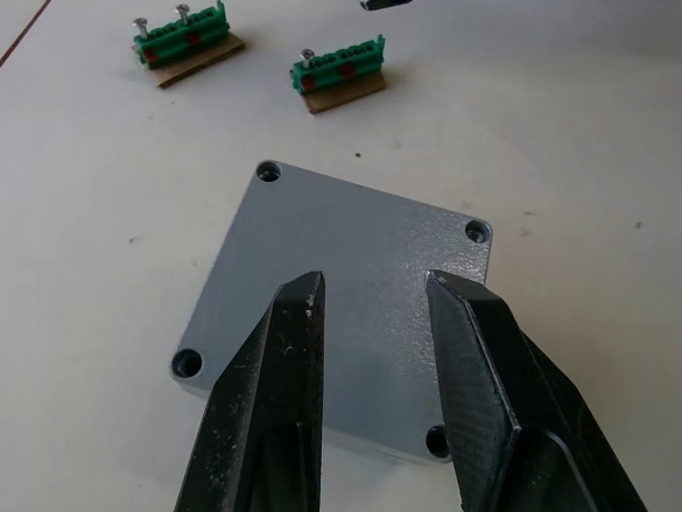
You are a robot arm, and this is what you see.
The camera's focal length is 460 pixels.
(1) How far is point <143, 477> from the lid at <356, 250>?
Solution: 11 cm
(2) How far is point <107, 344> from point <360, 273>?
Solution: 11 cm
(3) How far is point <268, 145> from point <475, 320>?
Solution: 17 cm
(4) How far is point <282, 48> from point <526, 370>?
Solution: 23 cm
